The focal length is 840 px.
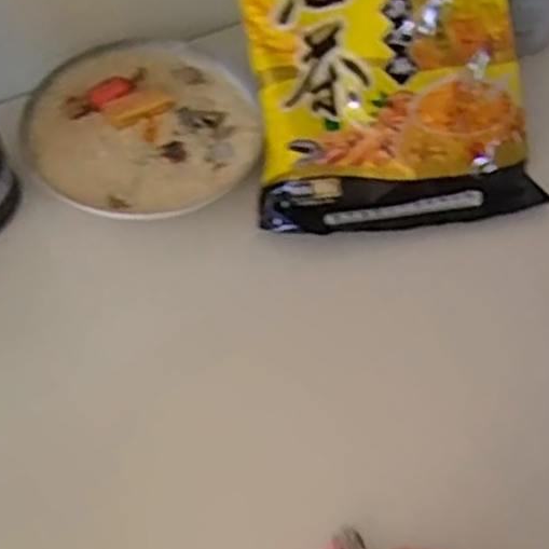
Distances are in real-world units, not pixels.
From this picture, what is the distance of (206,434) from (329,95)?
270mm

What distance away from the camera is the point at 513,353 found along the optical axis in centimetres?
66.9

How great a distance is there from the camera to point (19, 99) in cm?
65.5

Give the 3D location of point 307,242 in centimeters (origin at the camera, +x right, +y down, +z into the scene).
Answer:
(2.6, -2.4, 64.3)

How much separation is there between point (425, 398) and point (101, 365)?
0.256m

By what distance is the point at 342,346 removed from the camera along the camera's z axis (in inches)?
26.08

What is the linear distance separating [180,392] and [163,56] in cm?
26.7

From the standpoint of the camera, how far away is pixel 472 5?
65.3 cm

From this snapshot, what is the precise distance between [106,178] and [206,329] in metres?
0.131

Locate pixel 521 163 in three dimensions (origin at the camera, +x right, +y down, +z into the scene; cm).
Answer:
(19.3, -8.7, 65.6)

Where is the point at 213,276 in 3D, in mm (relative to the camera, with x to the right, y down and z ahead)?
(-46, 2, 638)

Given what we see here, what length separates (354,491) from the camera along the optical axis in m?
0.663

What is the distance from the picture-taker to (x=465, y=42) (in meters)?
0.645

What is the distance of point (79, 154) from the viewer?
631mm

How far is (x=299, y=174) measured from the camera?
61.7 cm

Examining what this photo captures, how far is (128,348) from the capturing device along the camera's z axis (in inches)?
24.81

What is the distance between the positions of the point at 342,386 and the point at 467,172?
0.192 meters

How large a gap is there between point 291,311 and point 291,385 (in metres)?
0.059
